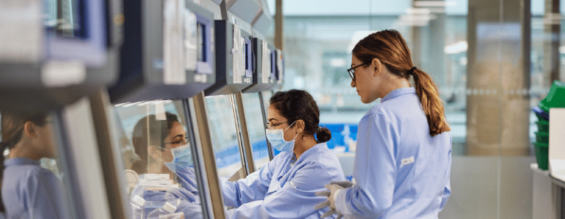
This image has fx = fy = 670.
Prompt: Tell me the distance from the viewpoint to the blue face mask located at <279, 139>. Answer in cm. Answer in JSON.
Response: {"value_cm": 231.2}

